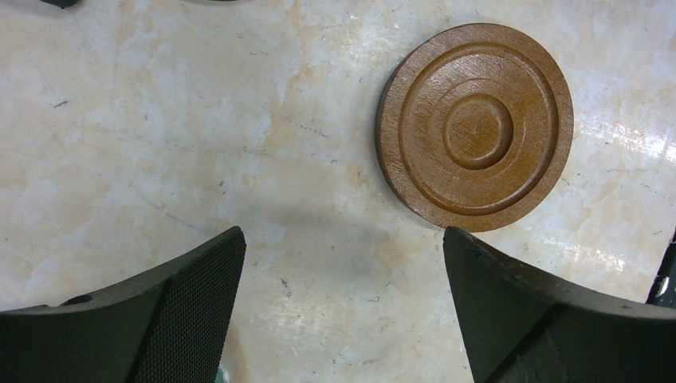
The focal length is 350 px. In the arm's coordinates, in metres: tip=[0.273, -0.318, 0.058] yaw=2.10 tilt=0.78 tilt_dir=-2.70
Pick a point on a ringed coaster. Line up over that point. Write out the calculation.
Ringed coaster: pixel (475, 116)
Where the gripper would land: (337, 219)
Error right in the image ≈ 0.074 m
Error up in the image ≈ 0.056 m
Image right, in the arm's axes = (cos(yaw), sin(yaw)) = (cos(2.10), sin(2.10)) = (-0.505, 0.863)
Image up, in the arm's axes = (-sin(yaw), cos(yaw)) = (-0.863, -0.505)
Move = error right × image right + error up × image up = 0.074 × (-0.505, 0.863) + 0.056 × (-0.863, -0.505) = (-0.086, 0.036) m
Goal = tip + move = (0.273, -0.318) + (-0.086, 0.036) = (0.187, -0.282) m
Distance to move = √((-0.086)² + 0.036²) = 0.093 m
Lined up before the move (within 0.02 m)? 0.093 ≥ 0.02, so no
